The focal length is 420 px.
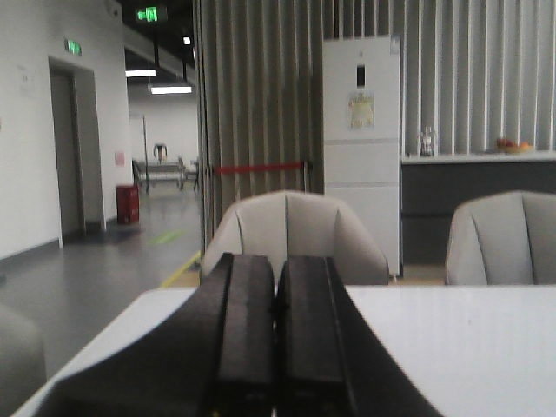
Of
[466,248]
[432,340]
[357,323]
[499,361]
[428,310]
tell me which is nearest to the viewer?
[357,323]

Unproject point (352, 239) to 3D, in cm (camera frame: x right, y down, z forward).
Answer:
(19.9, 13.5, 115.1)

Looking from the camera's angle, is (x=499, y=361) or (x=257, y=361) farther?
(x=499, y=361)

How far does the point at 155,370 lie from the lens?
0.070 metres

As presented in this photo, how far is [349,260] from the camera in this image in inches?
44.86

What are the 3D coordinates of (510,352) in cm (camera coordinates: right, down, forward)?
(32.8, 23.1, 60.8)

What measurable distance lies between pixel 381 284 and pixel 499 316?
36.9 cm

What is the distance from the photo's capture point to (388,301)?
818 millimetres

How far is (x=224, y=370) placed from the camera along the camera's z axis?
0.239ft

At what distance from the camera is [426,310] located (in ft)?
2.520

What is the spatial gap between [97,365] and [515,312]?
0.833 meters

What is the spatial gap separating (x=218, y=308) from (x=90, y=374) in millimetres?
27

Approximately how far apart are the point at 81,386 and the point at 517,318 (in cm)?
81.1

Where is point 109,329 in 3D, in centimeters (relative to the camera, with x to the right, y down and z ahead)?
(-28.9, 23.9, 73.1)

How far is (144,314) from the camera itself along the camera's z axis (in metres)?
0.794

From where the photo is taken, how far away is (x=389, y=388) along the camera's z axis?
71 mm

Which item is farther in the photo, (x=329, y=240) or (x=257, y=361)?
(x=329, y=240)

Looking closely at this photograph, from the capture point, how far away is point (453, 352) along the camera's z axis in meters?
0.614

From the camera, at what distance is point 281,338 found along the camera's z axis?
84 millimetres

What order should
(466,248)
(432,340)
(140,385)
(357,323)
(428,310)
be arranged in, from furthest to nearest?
(466,248) → (428,310) → (432,340) → (357,323) → (140,385)

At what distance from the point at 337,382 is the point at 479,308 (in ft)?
2.632

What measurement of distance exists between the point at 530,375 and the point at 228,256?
0.588m

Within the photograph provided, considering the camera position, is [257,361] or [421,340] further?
[421,340]
